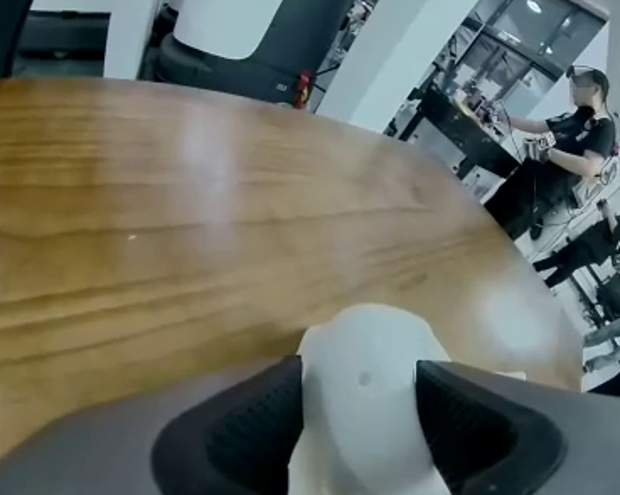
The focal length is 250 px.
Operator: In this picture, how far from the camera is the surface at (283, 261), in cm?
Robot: 19 cm
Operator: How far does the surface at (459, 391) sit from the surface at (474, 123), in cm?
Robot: 137 cm
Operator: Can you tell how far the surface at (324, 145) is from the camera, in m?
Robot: 0.34 m
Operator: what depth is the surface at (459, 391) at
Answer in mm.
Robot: 62 mm
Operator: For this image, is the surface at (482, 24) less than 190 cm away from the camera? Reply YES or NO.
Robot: NO
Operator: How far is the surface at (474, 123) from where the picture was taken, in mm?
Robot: 999 mm
